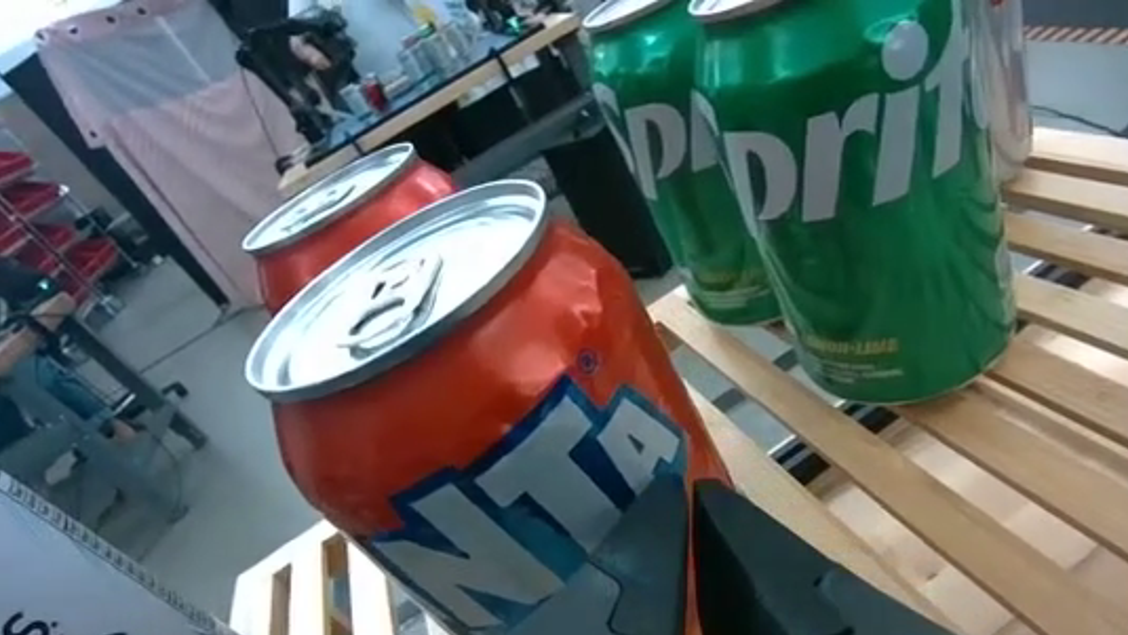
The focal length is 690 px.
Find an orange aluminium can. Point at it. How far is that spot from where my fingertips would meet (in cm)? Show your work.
Where the fingertips would meet: at (689, 505), depth ≈ 11.0 cm
Orange aluminium can: at (462, 370), depth ≈ 10.0 cm
Forward = object depth - fingertip depth = 10.0 - 11.0 = -1.0 cm
Right of the fingertips ≈ -3.4 cm
Down from the fingertips ≈ -2.1 cm
Total distance = sqrt(forward^2 + right^2 + down^2) = sqrt((-1.0)^2 + (-3.4)^2 + (-2.1)^2) = 4.1 cm
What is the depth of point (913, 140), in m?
0.150
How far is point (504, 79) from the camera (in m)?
2.651
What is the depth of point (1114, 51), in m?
2.267
